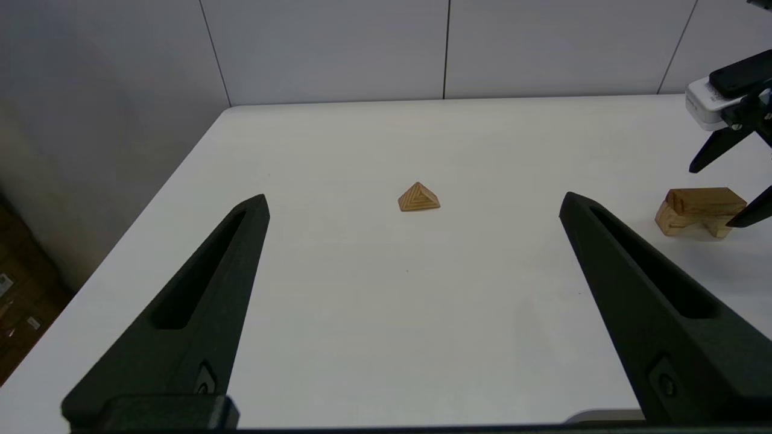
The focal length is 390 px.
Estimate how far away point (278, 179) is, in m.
0.52
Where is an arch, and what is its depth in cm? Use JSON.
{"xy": [669, 221], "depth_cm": 40.9}
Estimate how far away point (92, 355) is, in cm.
32.2
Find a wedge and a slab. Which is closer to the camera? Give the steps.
Wedge: pixel (418, 198), depth: about 46.0 cm
Slab: pixel (702, 201), depth: about 39.1 cm
Depths: 39.1 < 46.0
Answer: slab
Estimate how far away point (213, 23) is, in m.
0.63
